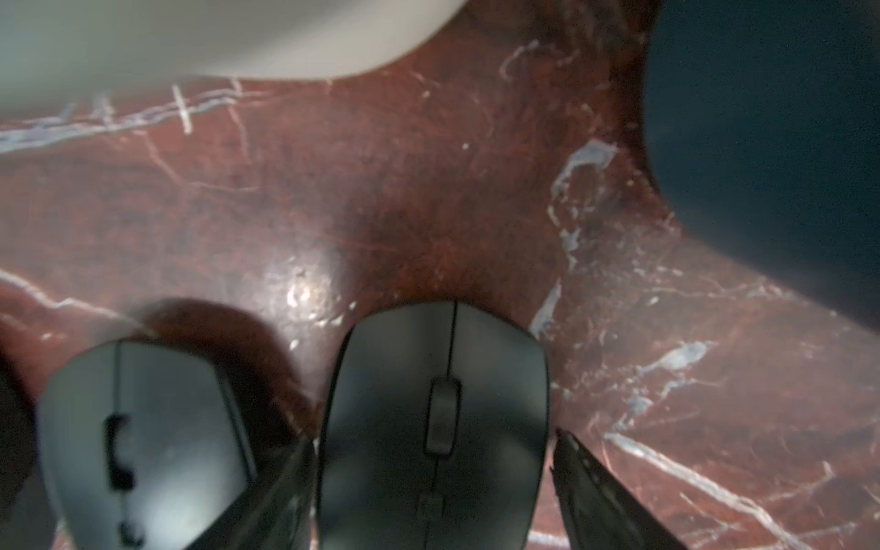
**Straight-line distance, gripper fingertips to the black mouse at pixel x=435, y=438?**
About 3 cm straight-line.

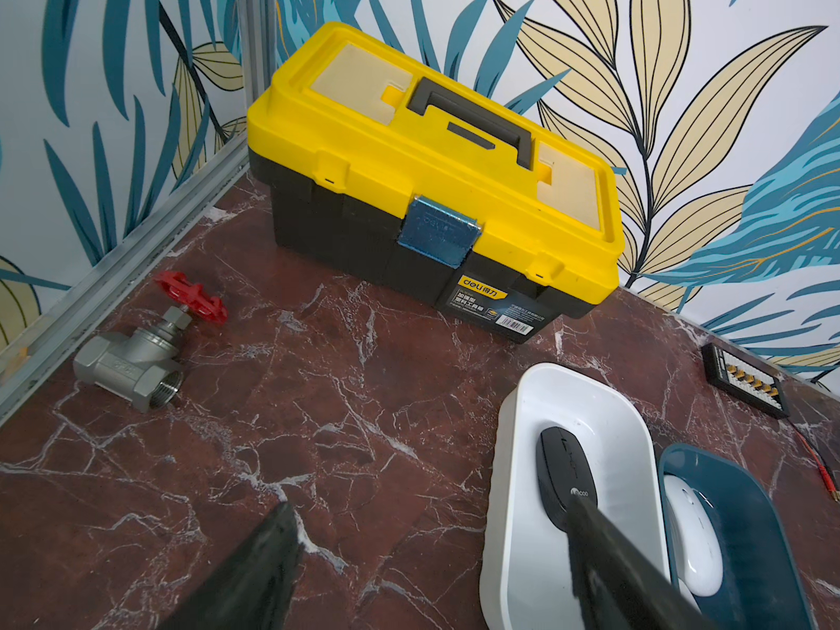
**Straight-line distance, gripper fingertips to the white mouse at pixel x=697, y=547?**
About 44 cm straight-line.

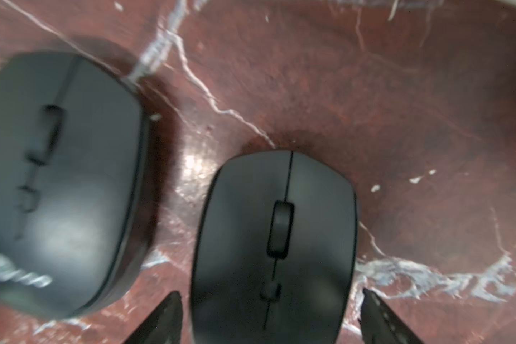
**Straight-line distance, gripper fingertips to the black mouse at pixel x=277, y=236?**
About 3 cm straight-line.

